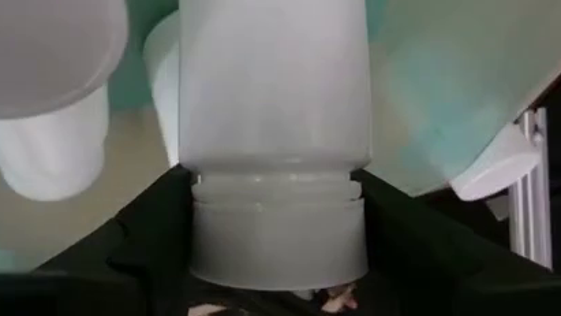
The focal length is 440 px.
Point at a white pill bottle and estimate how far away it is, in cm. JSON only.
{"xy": [272, 67], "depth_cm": 8.4}
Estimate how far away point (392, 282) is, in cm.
8.0
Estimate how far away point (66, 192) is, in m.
0.15
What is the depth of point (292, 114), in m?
0.08
